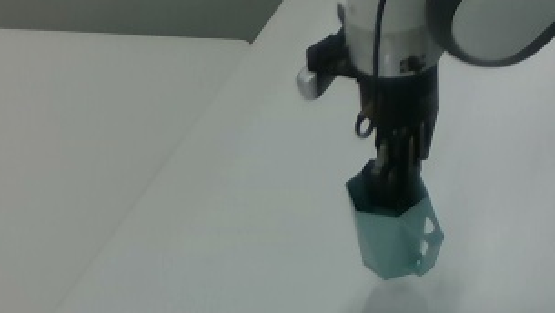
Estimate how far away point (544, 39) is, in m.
0.864
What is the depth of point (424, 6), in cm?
95.9
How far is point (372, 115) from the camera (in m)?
1.048
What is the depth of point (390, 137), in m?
1.050
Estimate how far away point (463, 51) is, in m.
0.876
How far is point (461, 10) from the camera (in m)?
0.849
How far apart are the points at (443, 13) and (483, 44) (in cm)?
4.0
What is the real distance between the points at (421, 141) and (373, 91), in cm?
9.8
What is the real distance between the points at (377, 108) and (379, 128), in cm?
2.2
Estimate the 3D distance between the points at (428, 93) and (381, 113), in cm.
4.7
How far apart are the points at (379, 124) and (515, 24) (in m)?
0.222
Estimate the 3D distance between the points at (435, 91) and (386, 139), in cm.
6.3
